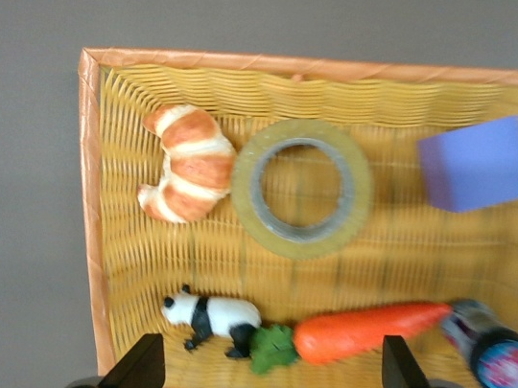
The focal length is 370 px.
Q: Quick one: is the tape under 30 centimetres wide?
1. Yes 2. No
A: 1.
